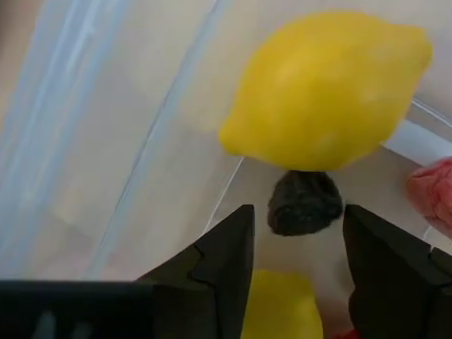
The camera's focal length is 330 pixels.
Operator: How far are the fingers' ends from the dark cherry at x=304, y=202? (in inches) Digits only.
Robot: 0.5
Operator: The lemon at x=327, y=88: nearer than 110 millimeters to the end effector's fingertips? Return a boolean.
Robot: true
